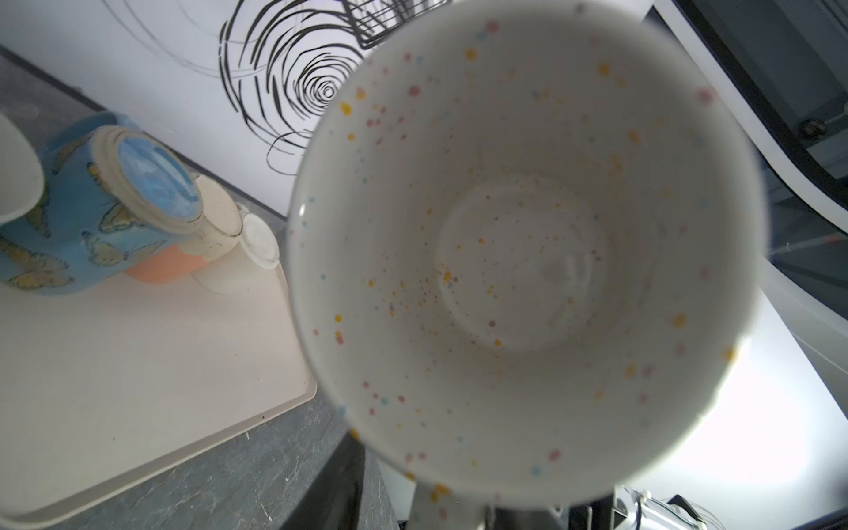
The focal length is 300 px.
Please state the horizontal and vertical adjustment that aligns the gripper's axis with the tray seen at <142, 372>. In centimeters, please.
25.3 centimetres left, 11.3 centimetres down

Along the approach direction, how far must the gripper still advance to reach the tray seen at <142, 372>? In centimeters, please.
around 14.6 centimetres

